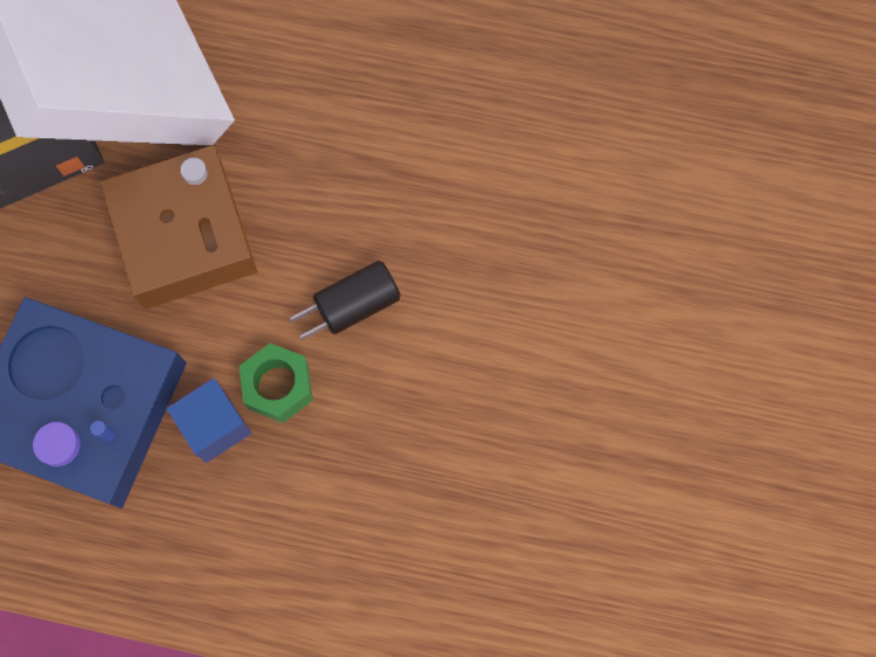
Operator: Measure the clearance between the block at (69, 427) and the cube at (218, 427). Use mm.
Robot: ~9 mm
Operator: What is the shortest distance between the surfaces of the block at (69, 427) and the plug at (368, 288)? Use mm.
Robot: ~67 mm
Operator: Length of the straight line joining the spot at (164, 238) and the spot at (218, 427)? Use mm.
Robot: ~121 mm
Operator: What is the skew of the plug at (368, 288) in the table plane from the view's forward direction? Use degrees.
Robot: ~61 deg
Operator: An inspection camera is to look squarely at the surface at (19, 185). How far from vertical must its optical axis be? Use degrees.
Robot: ~90 deg
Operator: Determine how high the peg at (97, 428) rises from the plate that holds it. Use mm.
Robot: ~19 mm
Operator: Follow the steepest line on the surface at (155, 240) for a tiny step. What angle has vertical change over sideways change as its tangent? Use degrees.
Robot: ~0 deg
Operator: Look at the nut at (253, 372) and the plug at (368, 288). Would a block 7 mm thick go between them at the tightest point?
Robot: Yes
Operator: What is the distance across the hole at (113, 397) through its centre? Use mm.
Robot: ~14 mm
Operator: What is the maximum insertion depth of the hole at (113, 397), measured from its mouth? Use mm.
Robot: ~4 mm
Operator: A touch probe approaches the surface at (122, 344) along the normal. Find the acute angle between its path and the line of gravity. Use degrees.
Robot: ~0 deg
